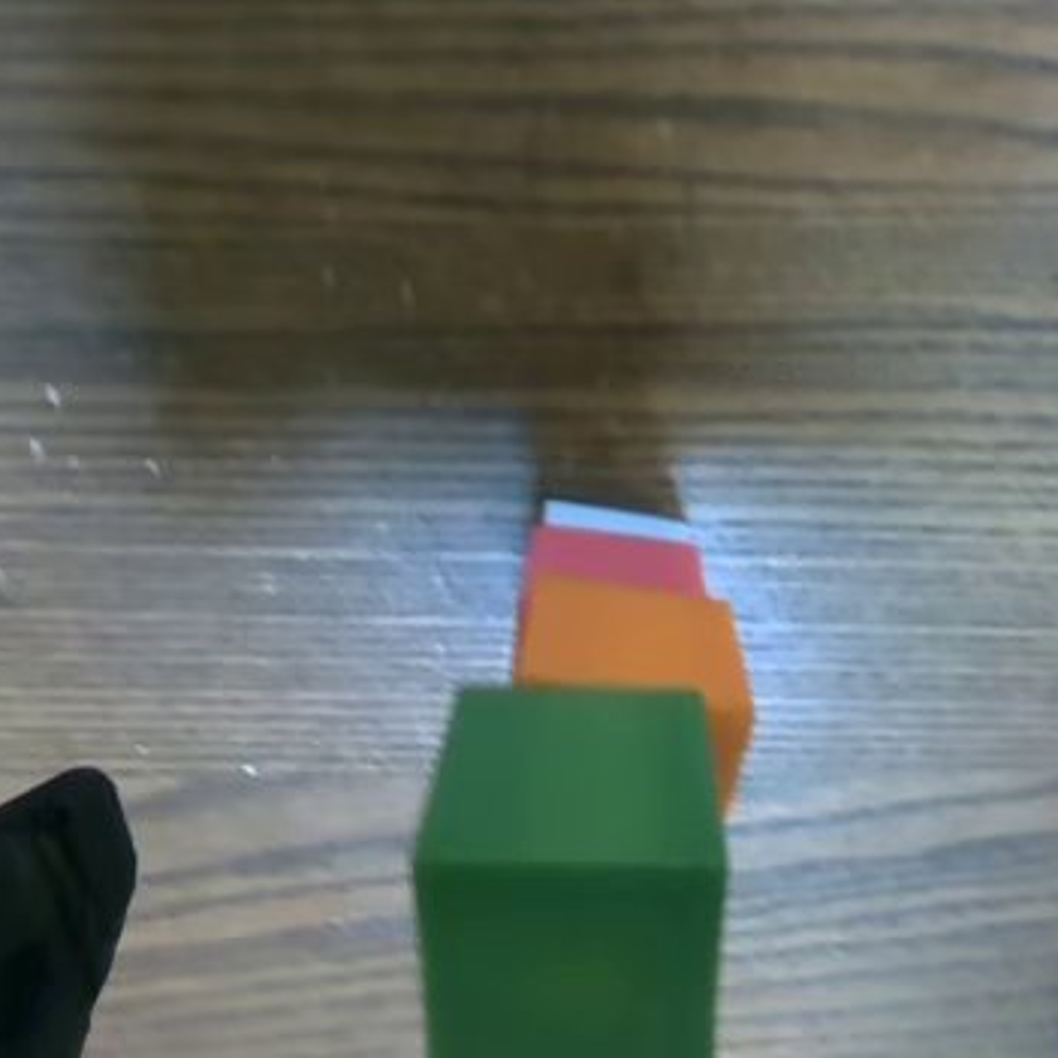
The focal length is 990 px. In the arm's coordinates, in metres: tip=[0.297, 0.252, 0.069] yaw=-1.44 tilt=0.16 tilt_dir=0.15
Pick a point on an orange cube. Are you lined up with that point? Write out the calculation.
Orange cube: at (655, 664)
Going straight down, the gripper lands at: (607, 828)
Error right in the picture ≈ 0.005 m
Error up in the picture ≈ 0.012 m
Picture right, in the arm's axes = (cos(yaw), sin(yaw)) = (cos(-1.44), sin(-1.44)) = (0.130, -0.991)
Picture up, in the arm's axes = (-sin(yaw), cos(yaw)) = (0.991, 0.130)
Move = error right × picture right + error up × picture up = 0.005 × (0.130, -0.991) + 0.012 × (0.991, 0.130) = (0.013, -0.003) m
Goal = tip + move = (0.297, 0.252) + (0.013, -0.003) = (0.310, 0.249) m
Distance to move = √(0.013² + (-0.003)²) = 0.013 m
Lined up (within 0.02 m)? 0.013 < 0.02, so yes
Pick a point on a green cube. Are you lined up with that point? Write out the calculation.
Green cube: at (571, 860)
Going straight down, the gripper lands at: (607, 828)
Error right in the picture ≈ -0.004 m
Error up in the picture ≈ 0.012 m, after correcting for the viewing angle (in raw pixels, the point is below the landing spot)
Picture right, in the arm's axes = (cos(yaw), sin(yaw)) = (cos(-1.44), sin(-1.44)) = (0.130, -0.991)
Picture up, in the arm's axes = (-sin(yaw), cos(yaw)) = (0.991, 0.130)
Move = error right × picture right + error up × picture up = -0.004 × (0.130, -0.991) + 0.012 × (0.991, 0.130) = (0.011, 0.006) m
Goal = tip + move = (0.297, 0.252) + (0.011, 0.006) = (0.308, 0.258) m
Distance to move = √(0.011² + 0.006²) = 0.013 m
Lined up (within 0.02 m)? 0.013 < 0.02, so yes
